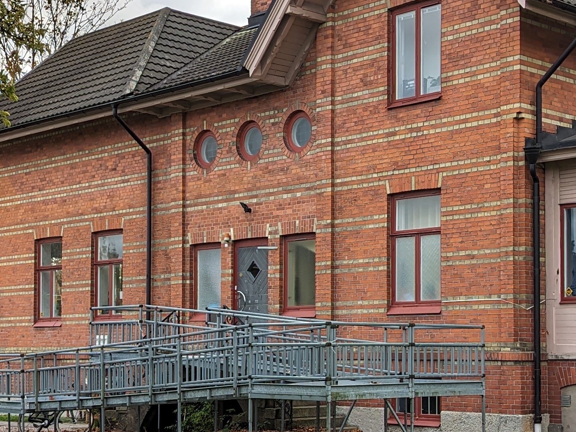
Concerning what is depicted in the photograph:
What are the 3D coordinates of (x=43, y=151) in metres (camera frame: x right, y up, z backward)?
(-5.90, 1.54, -28.50)

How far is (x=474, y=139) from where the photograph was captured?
18954 millimetres

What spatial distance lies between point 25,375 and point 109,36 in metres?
11.8

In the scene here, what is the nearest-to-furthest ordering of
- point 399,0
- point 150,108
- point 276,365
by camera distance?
point 276,365 < point 399,0 < point 150,108

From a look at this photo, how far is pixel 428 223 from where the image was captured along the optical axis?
19.9 metres

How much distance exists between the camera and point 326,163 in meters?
21.4

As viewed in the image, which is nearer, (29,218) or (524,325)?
(524,325)

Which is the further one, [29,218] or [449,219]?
[29,218]

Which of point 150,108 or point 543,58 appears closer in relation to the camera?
point 543,58

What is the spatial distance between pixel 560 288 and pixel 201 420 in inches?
275

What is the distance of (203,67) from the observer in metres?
25.0

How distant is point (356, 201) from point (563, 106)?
4.11 meters

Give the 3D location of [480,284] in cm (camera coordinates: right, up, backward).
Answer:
(314, -111, -1873)

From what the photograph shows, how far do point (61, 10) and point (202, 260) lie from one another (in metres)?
18.2

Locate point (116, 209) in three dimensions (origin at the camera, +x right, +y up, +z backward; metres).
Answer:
(-3.83, 0.13, -26.30)

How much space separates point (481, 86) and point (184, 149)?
7.95 metres

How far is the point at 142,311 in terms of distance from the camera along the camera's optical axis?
81.7 ft

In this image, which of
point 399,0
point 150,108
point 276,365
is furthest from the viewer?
point 150,108

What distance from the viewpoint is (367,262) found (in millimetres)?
20737

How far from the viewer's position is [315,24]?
2185cm

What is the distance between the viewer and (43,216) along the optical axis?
2833cm

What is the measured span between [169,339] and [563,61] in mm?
7733

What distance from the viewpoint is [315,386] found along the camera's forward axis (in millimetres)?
15974
